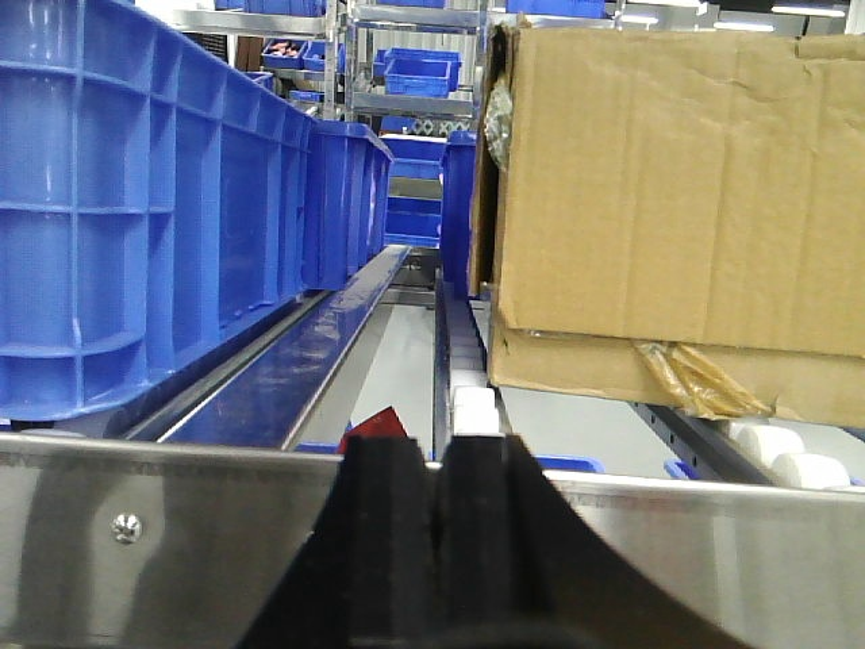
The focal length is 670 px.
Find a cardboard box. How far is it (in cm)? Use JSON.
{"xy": [676, 203], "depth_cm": 34.0}
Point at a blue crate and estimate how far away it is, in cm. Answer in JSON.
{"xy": [137, 203], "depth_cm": 28.1}
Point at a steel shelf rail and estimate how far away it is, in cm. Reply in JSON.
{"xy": [164, 529], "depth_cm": 21.6}
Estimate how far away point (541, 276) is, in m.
0.353
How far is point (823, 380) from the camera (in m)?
0.344
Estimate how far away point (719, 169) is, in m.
0.336
